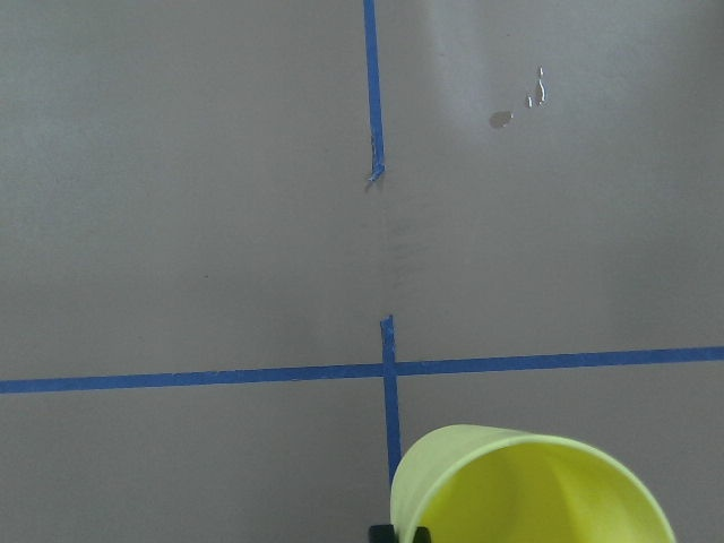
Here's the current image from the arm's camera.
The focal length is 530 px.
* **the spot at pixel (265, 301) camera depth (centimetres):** 42
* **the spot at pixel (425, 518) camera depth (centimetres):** 24
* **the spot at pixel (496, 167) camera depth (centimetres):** 43
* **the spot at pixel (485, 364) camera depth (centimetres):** 39
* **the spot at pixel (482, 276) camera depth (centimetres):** 41
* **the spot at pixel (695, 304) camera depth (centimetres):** 39
